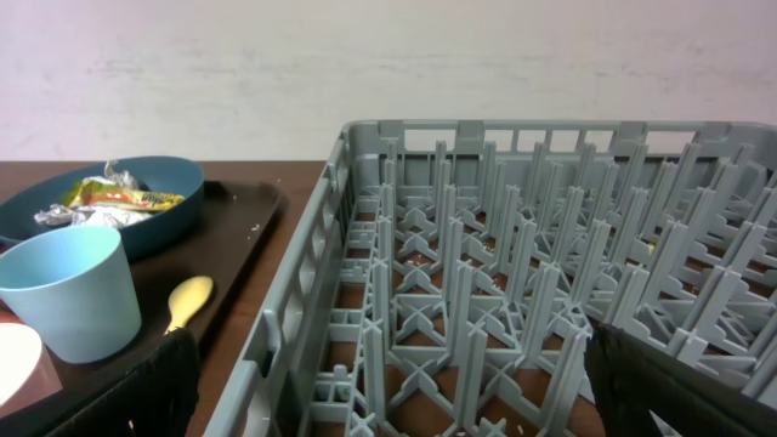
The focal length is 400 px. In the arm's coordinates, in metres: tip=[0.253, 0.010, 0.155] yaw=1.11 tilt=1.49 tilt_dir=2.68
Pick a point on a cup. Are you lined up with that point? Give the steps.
Cup: at (77, 255)
Going straight down, the gripper lands: below the picture
Offset right in the picture: about -0.242 m
Offset up in the picture: about 0.180 m
Picture right, in the arm's axes = (cos(yaw), sin(yaw)) = (cos(1.11), sin(1.11)) = (0.445, 0.896)
Picture up, in the arm's axes = (-sin(yaw), cos(yaw)) = (-0.896, 0.445)
Move = offset right * picture right + offset up * picture up = -0.242 * (0.445, 0.896) + 0.180 * (-0.896, 0.445) = (-0.269, -0.137) m
New position = tip + move = (0.253, 0.010) + (-0.269, -0.137) = (-0.016, -0.127) m
Distance to move = sqrt((-0.269)^2 + (-0.137)^2) = 0.302 m
Lined up (within 0.02 m)? 0.302 >= 0.02, so no
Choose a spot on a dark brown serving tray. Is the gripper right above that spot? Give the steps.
Dark brown serving tray: at (214, 253)
Going straight down, the gripper lands: below the picture
Offset right in the picture: about -0.186 m
Offset up in the picture: about 0.272 m
Picture right, in the arm's axes = (cos(yaw), sin(yaw)) = (cos(1.11), sin(1.11)) = (0.445, 0.896)
Picture up, in the arm's axes = (-sin(yaw), cos(yaw)) = (-0.896, 0.445)
Move = offset right * picture right + offset up * picture up = -0.186 * (0.445, 0.896) + 0.272 * (-0.896, 0.445) = (-0.326, -0.046) m
New position = tip + move = (0.253, 0.010) + (-0.326, -0.046) = (-0.073, -0.036) m
Distance to move = sqrt((-0.326)^2 + (-0.046)^2) = 0.329 m
Lined up (within 0.02 m)? 0.329 >= 0.02, so no
